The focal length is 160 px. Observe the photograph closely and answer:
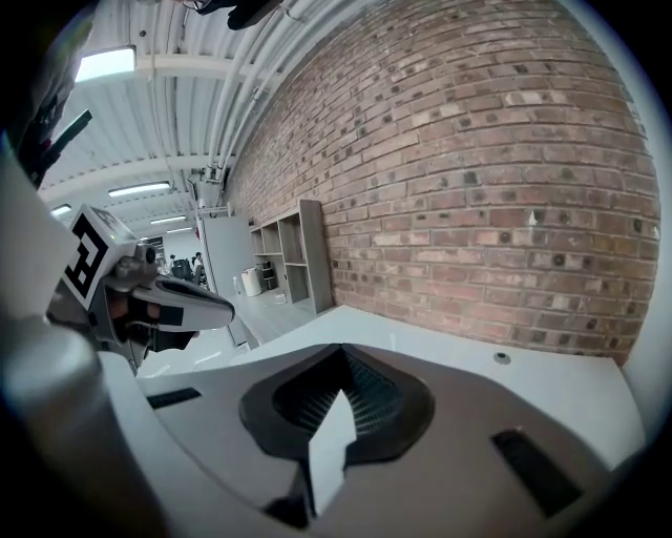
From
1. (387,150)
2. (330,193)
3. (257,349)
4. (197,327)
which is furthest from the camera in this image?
(330,193)

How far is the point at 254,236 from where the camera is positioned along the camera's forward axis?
1288mm

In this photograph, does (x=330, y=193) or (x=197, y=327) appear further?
(x=330, y=193)

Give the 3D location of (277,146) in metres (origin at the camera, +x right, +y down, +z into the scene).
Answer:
(-0.466, -0.931, 0.988)

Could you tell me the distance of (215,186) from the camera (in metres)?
2.48

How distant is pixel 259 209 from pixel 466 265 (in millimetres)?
1674

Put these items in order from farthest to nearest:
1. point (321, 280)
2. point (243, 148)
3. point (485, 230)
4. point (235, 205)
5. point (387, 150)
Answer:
point (235, 205)
point (243, 148)
point (321, 280)
point (387, 150)
point (485, 230)

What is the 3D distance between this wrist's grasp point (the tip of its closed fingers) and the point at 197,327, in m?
0.14

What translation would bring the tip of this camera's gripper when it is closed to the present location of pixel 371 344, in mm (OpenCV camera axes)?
(118, 207, 418)

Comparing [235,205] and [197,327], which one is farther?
[235,205]

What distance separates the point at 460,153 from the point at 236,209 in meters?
2.77

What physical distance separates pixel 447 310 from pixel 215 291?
188.5cm

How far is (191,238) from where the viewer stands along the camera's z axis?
4034mm

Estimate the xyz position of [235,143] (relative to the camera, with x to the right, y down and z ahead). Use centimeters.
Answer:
(-123.8, -150.9, 141.1)

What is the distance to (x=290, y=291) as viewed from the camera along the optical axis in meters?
0.97

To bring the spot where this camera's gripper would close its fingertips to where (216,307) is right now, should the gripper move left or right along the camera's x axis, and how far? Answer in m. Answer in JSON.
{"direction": "left", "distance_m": 0.121}

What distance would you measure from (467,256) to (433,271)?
0.12 meters

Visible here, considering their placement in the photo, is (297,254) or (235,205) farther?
(235,205)

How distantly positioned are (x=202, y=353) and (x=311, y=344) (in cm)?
193.8

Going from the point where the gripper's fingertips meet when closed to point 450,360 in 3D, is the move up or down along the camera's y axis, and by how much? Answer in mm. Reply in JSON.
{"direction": "down", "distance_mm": 215}

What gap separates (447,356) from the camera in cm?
39.5

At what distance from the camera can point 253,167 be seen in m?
1.40

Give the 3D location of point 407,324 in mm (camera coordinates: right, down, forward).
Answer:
(276, 220, 598)

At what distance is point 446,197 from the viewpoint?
0.41 meters

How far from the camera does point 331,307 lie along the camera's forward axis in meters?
0.90

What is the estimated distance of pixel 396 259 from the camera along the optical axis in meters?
0.58

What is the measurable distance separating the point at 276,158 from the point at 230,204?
6.370 feet
